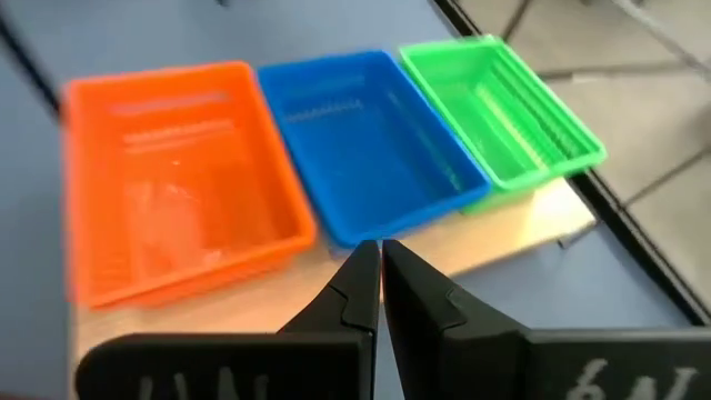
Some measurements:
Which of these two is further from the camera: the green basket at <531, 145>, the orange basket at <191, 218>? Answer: the green basket
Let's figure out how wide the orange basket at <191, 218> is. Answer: 11.9cm
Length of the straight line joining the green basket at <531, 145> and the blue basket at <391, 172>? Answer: 13.5cm
